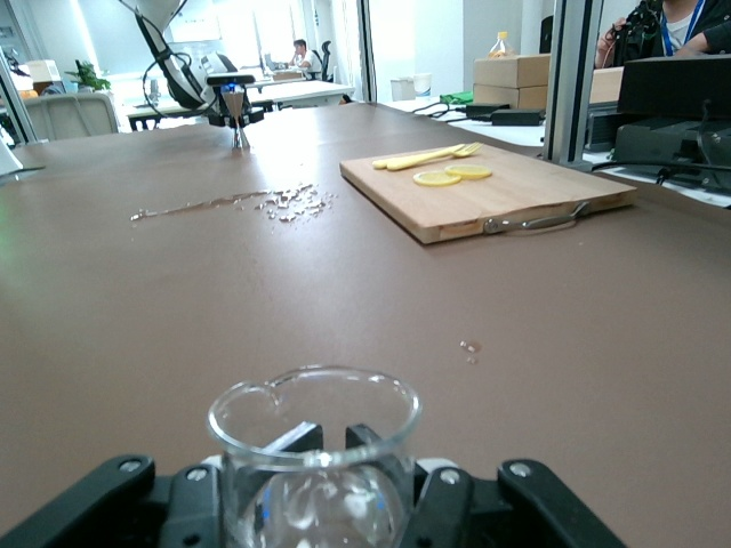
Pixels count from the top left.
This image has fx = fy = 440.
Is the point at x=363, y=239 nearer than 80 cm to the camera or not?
Yes
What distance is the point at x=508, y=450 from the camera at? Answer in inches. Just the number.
7.6
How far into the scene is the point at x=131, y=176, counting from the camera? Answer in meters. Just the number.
0.822
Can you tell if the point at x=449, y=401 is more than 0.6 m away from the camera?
No
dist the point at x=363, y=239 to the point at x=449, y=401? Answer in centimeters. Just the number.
23.9
